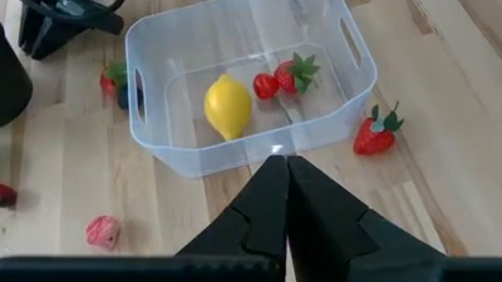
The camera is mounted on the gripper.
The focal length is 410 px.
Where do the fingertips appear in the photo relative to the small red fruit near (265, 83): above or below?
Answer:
below
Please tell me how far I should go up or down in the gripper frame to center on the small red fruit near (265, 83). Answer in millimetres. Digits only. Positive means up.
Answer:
-56
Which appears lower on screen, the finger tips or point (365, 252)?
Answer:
point (365, 252)
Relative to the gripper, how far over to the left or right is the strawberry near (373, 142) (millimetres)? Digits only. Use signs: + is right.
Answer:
+89
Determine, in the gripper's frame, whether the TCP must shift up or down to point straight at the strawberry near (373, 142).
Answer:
down
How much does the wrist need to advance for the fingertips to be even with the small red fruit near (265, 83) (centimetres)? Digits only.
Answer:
27.7
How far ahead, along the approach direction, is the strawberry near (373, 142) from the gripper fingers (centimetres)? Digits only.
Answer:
21.7
